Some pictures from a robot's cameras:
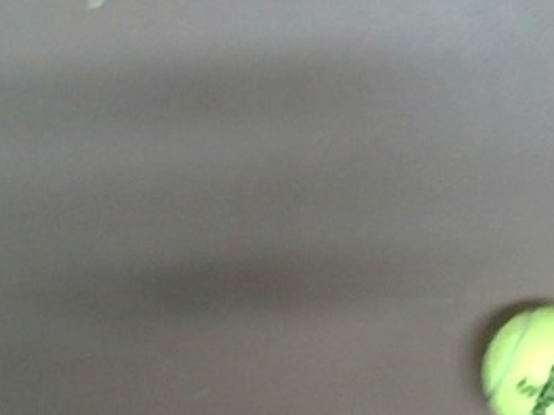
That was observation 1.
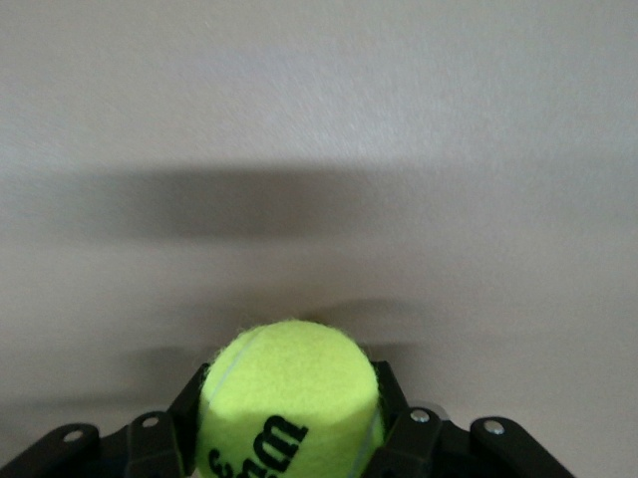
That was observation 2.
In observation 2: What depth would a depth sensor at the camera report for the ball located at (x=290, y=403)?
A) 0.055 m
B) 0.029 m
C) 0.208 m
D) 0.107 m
D
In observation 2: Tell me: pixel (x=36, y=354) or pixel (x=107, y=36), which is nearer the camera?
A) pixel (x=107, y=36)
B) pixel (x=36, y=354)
A
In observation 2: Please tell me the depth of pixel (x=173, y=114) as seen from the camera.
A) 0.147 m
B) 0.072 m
A
